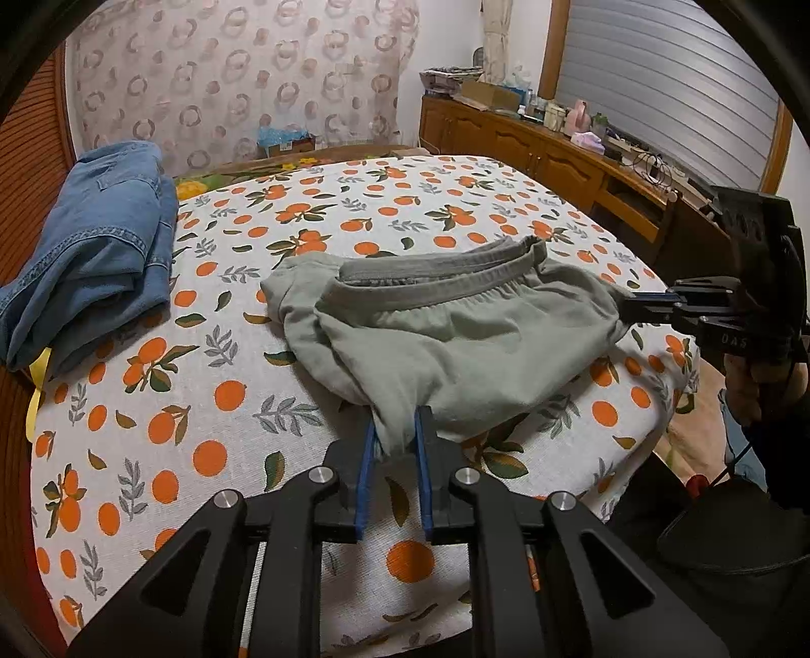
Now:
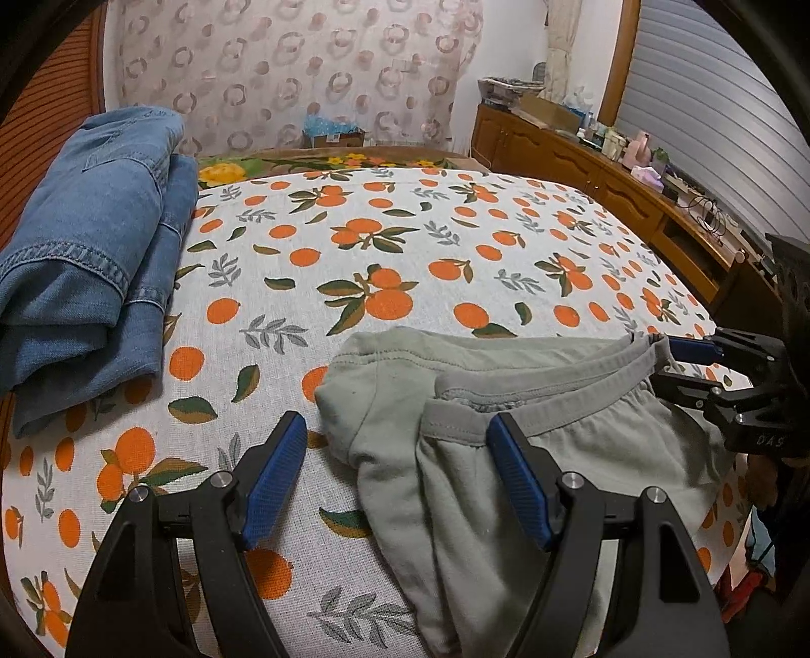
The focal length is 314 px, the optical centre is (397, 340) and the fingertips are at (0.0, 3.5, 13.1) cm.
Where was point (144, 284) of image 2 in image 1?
[155, 255]
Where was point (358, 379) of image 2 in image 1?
[285, 277]
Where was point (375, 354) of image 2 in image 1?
[296, 266]
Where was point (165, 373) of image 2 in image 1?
[171, 306]
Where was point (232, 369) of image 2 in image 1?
[214, 295]
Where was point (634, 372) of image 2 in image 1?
[511, 269]
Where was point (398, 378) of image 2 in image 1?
[308, 273]
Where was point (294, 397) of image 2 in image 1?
[252, 302]
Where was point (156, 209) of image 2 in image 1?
[158, 210]
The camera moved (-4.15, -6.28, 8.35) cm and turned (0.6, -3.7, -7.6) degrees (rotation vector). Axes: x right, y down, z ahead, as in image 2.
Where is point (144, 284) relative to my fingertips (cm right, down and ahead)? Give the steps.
Match in image 1: (155, 255)
Lens distortion: too large to triangulate
Depth by eye ≈ 12.5 cm
Right of the camera ≈ -13.5 cm
Down from the camera ≈ -3.0 cm
Offset = (right, down, depth) - fingertips = (-13.5, -3.0, 12.5) - (0.0, 3.5, 13.1) = (-13.5, -6.5, -0.6) cm
Between the fingers? no
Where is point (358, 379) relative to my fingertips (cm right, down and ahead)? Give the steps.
Match in image 1: (285, 277)
Lens distortion: small
Corrected for the turn = (285, 277) rotated by (-0.6, 3.7, 7.6) degrees = (316, 269)
Parallax in y = 269 - 379 = -110 px
Pixels from centre = 269 - 340 = -71 px
Depth = (focal length · move down - pixels from centre · move ahead) / parallax = (314 · (-6.28) - (-71) · 8.35) / (-110) = (-1971.92 - (-592.85)) / (-110) = -1379.07 / (-110) = 12.5 cm
Right of the camera = (x - centre x) · depth / focal length = (358 - 397) · 12.5 / 314 = -1.6 cm
Down from the camera = (y - centre y) · depth / focal length = (379 - 340) · 12.5 / 314 = 1.6 cm
Offset = (right, down, depth) - fingertips = (-1.6, 1.6, 12.5) - (0.0, 3.5, 13.1) = (-1.6, -1.9, -0.6) cm
Between the fingers? no
